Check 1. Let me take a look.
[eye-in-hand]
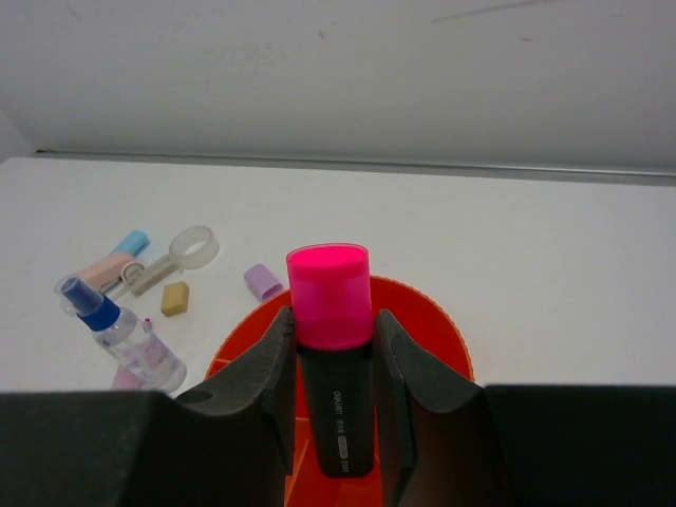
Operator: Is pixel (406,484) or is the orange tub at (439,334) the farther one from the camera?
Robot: orange tub at (439,334)
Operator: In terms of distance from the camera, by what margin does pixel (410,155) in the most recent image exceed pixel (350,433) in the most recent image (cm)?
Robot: 40.2
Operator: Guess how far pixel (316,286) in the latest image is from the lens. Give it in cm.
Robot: 12.0
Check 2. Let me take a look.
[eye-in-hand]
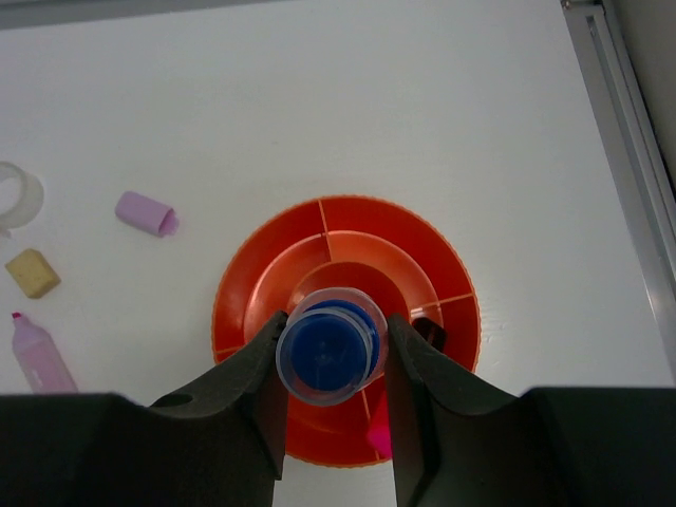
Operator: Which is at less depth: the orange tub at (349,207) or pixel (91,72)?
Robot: orange tub at (349,207)
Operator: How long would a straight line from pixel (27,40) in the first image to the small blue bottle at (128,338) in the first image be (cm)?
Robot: 66.5
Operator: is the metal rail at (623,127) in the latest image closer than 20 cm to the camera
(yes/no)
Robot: no
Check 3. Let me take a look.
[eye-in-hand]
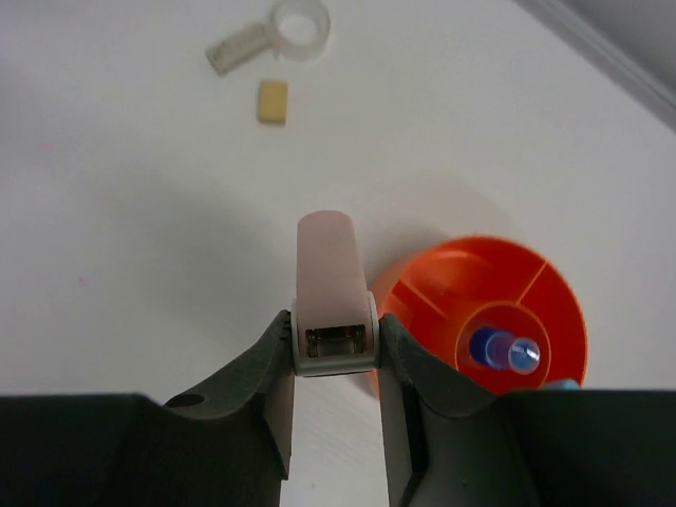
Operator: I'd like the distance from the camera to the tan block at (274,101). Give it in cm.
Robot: 34.1
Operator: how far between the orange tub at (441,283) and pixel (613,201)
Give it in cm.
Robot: 20.2
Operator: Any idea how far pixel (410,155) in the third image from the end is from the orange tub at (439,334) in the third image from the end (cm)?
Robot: 35.4
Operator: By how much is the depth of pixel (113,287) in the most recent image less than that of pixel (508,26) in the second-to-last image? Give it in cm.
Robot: 5.6
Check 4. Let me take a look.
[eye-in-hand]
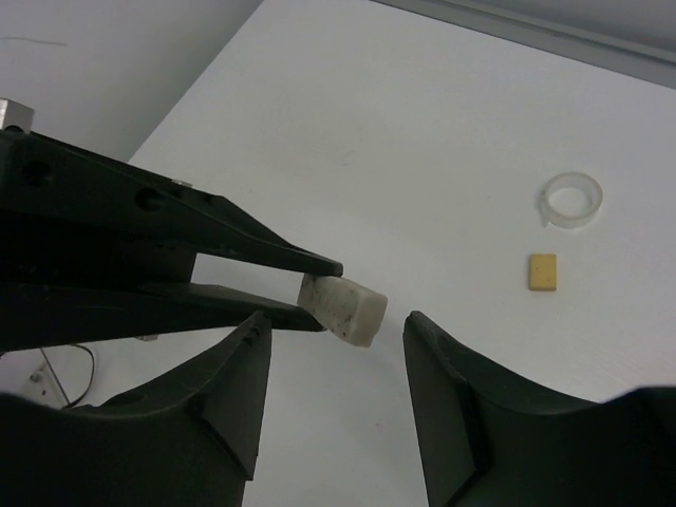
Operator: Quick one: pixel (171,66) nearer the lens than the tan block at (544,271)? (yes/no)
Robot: no
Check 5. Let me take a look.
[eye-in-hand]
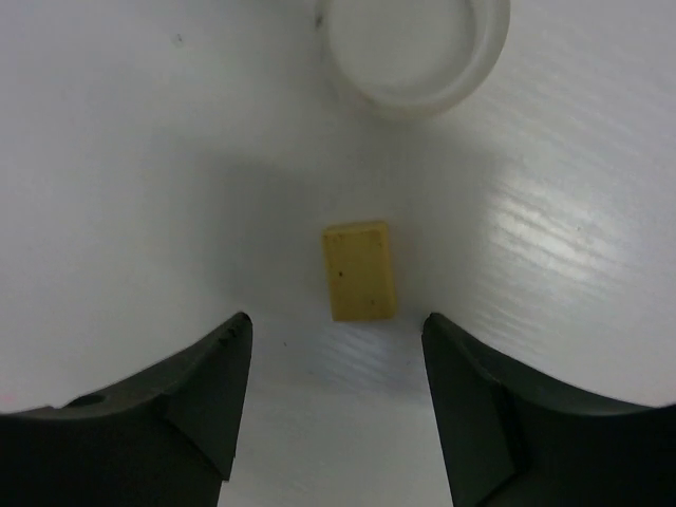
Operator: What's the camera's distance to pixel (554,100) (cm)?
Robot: 12.4
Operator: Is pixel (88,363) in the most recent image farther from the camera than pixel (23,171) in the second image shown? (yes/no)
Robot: no
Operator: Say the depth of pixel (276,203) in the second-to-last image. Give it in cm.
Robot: 52.5
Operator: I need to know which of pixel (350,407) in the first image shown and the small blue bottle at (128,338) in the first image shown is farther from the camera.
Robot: small blue bottle at (128,338) in the first image shown
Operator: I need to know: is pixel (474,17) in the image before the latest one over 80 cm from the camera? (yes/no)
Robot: no
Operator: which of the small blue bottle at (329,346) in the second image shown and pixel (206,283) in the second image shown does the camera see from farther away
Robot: pixel (206,283) in the second image shown
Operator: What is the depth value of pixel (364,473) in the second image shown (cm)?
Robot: 29.7
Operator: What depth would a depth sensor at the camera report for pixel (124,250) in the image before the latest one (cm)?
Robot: 16.5
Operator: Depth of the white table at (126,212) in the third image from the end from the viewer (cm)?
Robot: 32.9
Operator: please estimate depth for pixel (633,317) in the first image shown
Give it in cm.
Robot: 30.3
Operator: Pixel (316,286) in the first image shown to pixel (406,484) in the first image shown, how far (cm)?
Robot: 6.2
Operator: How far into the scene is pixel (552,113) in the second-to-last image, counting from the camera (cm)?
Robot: 43.3
